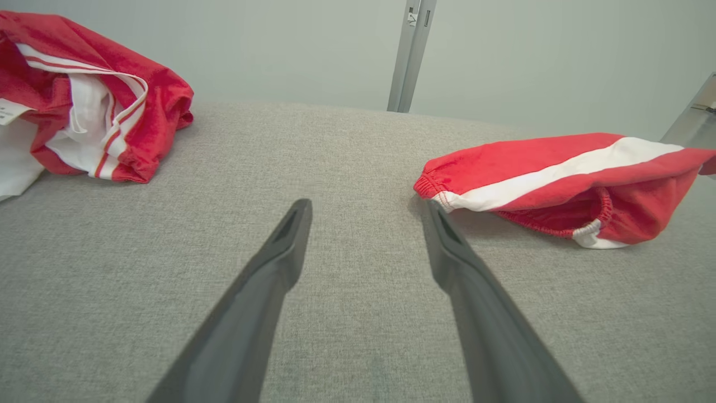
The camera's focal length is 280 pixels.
<question>Could you tell me how far apart the garment at x=559, y=178 and point x=160, y=341 really are, in mm? Just the number.</question>
<answer>293</answer>
<question>Report the depth value at the garment at x=559, y=178. (in mm) Just the number.</question>
<answer>210</answer>
<question>From this vantage point, how far off is point x=165, y=128, in mm? Just the number.</question>
<answer>266</answer>
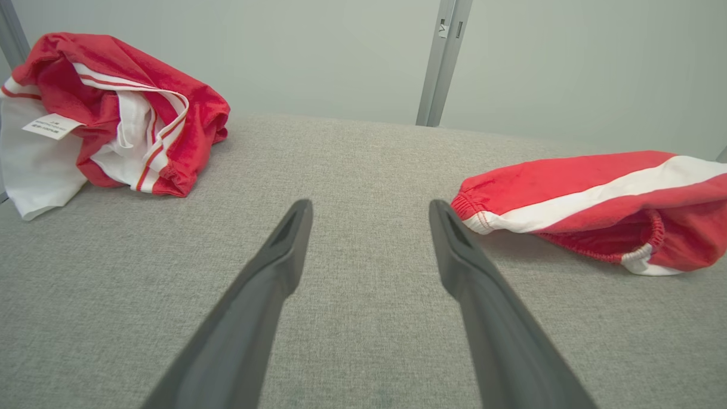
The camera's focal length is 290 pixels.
<question>Could you tell me how far apart the white label at x=53, y=125 and point x=678, y=168 really are, in mm? Just the number.</question>
<answer>525</answer>
<question>Report the depth value at point x=534, y=40. (in mm) Just the number.</question>
<answer>683</answer>
<question>From this vantage point, how far off is the white label at x=53, y=125, in mm? Just the number.</question>
<answer>204</answer>
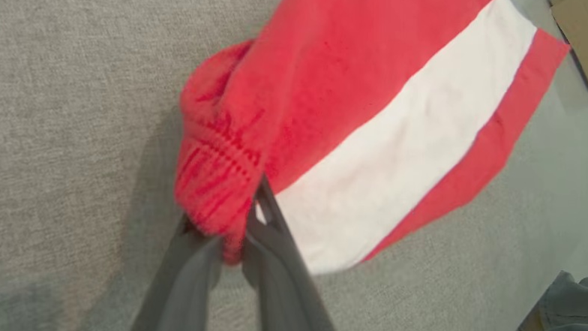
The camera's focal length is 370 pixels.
<question>Could you tell me how far apart point x=212, y=44 and point x=156, y=72 really are, in mm? Just the number.</question>
<answer>36</answer>
<question>Report the depth value at the garment at x=378, y=88. (in mm) Just the number.</question>
<answer>192</answer>
<question>From this vantage point, how far off is point x=356, y=14, in mm? Just the number.</question>
<answer>180</answer>
